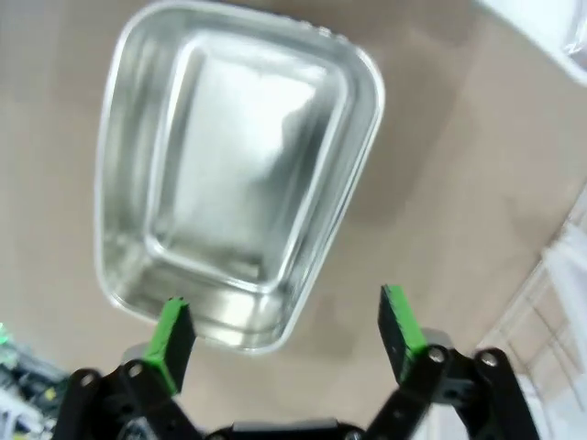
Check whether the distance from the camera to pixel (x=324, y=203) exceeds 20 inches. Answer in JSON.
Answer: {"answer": false}
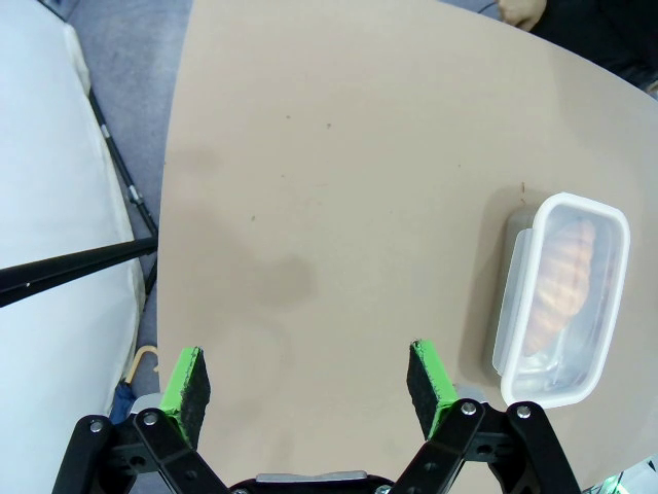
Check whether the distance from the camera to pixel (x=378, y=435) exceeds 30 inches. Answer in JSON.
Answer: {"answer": false}
